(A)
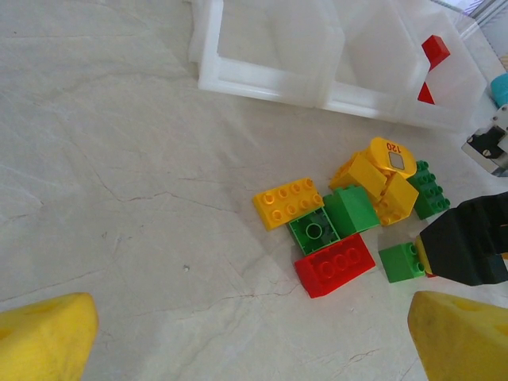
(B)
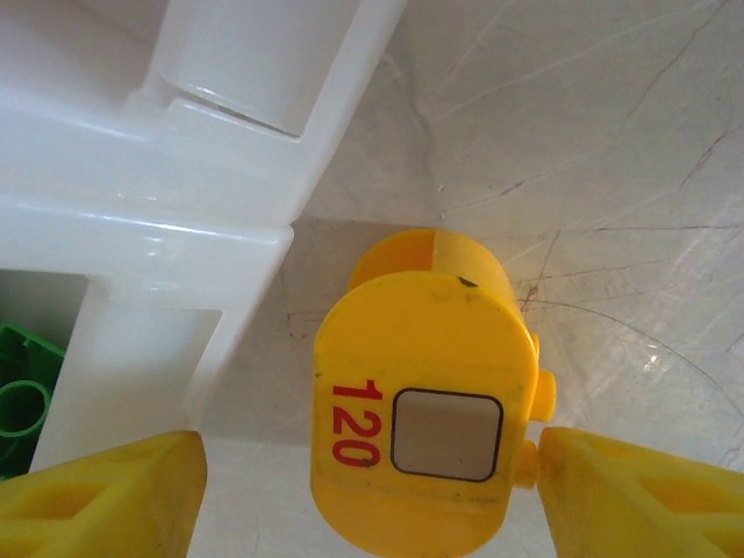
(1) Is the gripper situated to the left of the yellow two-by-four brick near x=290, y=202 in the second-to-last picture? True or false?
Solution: true
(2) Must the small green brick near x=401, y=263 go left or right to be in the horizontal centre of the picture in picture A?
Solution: left
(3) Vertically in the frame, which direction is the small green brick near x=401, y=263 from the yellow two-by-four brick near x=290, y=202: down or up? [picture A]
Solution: down
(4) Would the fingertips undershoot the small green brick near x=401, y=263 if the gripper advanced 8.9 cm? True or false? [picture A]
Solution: true
